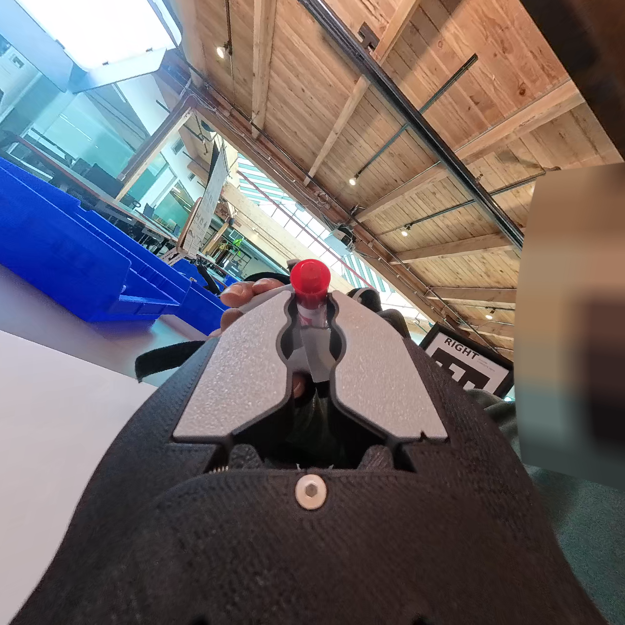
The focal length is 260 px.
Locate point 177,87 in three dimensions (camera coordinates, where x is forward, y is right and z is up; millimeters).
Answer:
(4734, -2436, 4058)

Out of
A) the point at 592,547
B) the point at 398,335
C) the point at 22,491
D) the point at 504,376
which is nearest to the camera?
the point at 398,335

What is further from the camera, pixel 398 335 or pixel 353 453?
pixel 398 335

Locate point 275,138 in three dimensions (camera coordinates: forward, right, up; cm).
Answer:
(498.4, -69.6, 330.1)

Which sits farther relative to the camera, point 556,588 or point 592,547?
point 592,547

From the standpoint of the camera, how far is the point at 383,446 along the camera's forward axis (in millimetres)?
62

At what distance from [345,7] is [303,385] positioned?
3.607m

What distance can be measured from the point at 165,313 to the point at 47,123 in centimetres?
662.2

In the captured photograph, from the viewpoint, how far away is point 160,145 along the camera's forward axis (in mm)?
4817

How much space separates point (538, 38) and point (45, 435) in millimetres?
3107

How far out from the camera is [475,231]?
381.9 centimetres

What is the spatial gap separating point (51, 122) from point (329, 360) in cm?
707.3

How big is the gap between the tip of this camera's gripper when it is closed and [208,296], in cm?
84.4

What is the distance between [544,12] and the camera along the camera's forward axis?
3.295 ft

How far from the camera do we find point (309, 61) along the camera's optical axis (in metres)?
3.118

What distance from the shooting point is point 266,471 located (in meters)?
0.053

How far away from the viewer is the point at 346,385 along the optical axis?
0.077 meters

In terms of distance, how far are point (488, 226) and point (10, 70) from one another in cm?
738.6

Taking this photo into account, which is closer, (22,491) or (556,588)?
(556,588)

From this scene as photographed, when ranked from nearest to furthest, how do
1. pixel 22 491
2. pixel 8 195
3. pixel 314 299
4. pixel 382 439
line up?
pixel 382 439 → pixel 314 299 → pixel 22 491 → pixel 8 195

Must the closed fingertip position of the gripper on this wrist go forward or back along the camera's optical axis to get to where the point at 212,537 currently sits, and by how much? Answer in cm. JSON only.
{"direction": "back", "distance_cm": 10.0}

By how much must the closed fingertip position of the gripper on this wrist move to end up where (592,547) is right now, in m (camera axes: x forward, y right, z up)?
(0.045, 0.203, -0.179)

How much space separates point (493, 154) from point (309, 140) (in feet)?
9.349

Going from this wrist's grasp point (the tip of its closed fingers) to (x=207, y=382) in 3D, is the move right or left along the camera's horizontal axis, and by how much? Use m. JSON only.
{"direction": "left", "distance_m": 0.030}

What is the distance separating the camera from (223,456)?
0.205ft

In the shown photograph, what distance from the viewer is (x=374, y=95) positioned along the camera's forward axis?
3.002 meters

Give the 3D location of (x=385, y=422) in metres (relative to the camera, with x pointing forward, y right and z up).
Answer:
(0.067, 0.019, -0.028)
